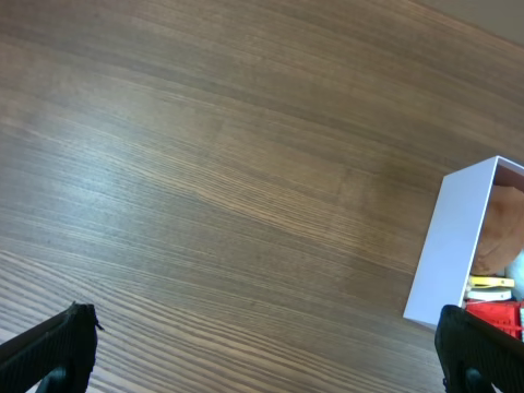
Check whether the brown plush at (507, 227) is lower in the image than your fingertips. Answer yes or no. no
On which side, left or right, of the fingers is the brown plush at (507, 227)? right
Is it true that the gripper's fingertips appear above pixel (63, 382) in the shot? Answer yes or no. yes
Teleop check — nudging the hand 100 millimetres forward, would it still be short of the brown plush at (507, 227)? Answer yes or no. yes
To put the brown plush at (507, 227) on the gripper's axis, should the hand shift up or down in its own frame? down
